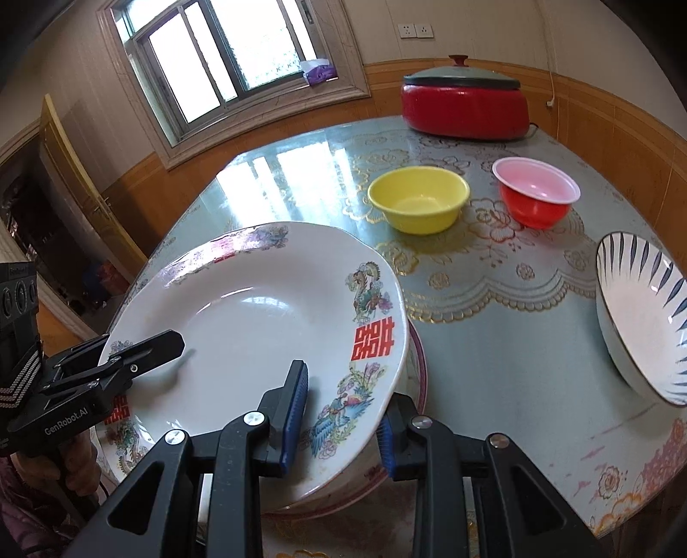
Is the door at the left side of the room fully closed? No, the door is open.
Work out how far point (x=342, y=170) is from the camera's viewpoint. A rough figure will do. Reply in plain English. The distance from the camera to point (x=342, y=170) is 45 centimetres.
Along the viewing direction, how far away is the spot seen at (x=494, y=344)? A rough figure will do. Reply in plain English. The distance from the camera to the spot seen at (x=494, y=344) comes out to 18 centimetres.
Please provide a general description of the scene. The photo shows an indoor room with a table covered in a floral-patterned surface, on which several bowls and a lidded cooking vessel are placed. In the foreground, black gripper equipment is positioned at a large decorated plate. A window and an open door are visible in the background, along with wood-toned panelling on the lower walls.
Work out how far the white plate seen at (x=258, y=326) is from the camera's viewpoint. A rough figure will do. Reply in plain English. The depth of the white plate seen at (x=258, y=326) is 17 centimetres.
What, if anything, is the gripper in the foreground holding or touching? The gripper is grasping the rim of a white plate decorated with colourful motifs and red characters.
